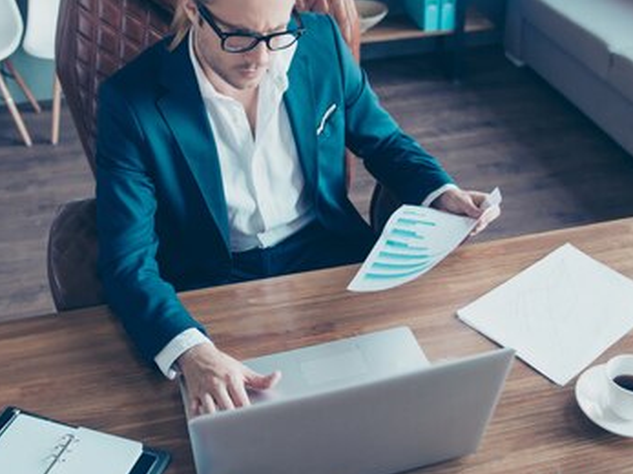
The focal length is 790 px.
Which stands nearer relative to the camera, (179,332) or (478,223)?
(179,332)

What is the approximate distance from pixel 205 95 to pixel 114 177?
8.7 inches

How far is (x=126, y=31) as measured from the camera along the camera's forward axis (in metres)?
1.49

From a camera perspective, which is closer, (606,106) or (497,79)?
(606,106)

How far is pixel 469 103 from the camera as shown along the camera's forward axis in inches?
141

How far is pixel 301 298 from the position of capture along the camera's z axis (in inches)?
49.0

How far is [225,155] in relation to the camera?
145 cm

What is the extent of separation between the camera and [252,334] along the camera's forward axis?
3.85 feet

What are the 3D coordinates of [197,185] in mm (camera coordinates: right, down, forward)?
(-213, -93, 1410)

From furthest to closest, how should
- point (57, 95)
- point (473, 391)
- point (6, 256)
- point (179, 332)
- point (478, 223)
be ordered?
point (57, 95), point (6, 256), point (478, 223), point (179, 332), point (473, 391)

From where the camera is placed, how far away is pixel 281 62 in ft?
4.75

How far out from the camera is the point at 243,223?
1.52 m

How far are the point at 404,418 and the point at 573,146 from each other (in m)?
2.57

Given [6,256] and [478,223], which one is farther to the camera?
[6,256]

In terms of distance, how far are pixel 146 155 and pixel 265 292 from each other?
33cm

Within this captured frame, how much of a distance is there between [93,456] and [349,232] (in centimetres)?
78

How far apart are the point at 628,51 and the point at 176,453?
8.38 ft

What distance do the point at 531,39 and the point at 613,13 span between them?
18.8 inches

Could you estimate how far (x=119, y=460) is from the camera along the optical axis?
0.99 meters

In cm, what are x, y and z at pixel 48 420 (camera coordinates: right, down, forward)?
(-36, 25, 105)

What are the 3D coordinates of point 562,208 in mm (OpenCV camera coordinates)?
(870, -100, 2833)

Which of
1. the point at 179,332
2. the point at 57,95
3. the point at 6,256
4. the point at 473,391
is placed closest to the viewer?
the point at 473,391

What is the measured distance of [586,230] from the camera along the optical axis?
1404 mm
